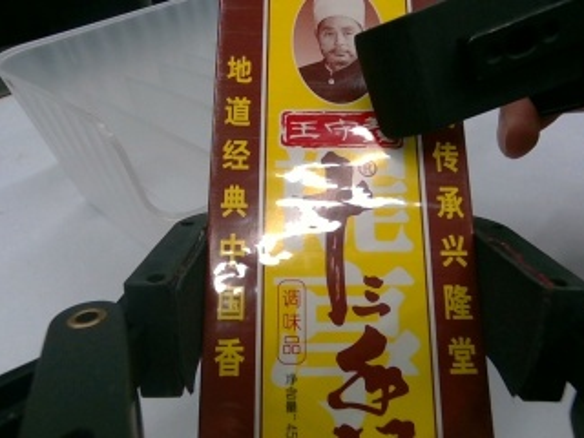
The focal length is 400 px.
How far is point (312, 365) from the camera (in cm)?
7.3
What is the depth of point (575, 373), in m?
0.061
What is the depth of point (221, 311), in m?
0.076
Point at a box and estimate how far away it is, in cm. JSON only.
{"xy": [344, 356], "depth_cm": 7.3}
